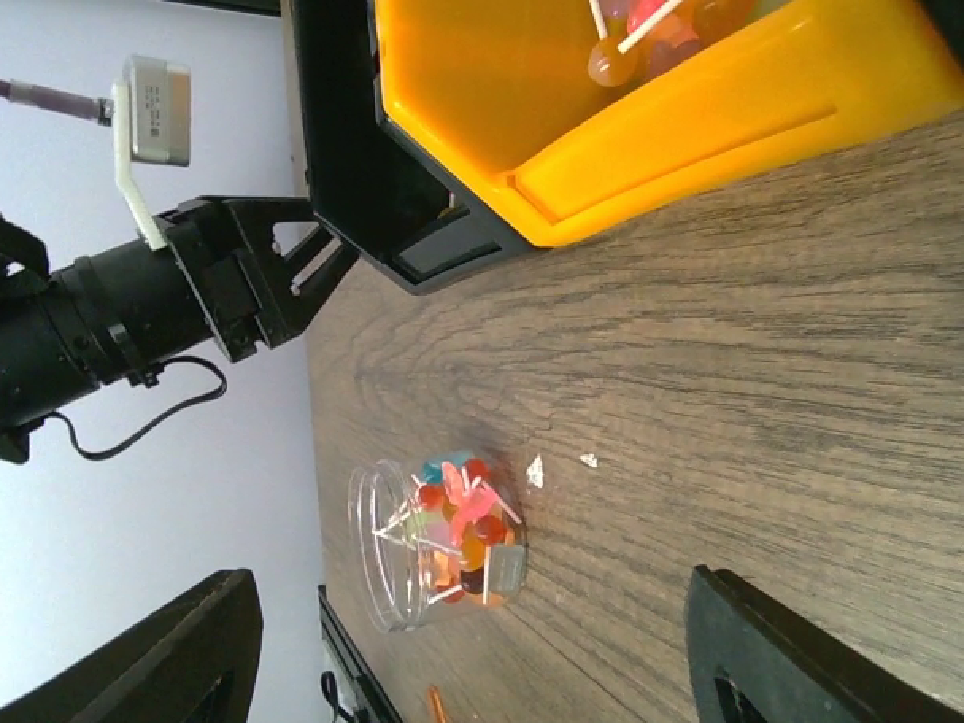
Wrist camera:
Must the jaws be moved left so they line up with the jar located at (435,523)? Yes
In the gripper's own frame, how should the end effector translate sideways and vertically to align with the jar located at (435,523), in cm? Move 1.7 cm left and 12.0 cm down.
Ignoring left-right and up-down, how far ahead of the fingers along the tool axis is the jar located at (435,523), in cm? About 17.4 cm along the axis.
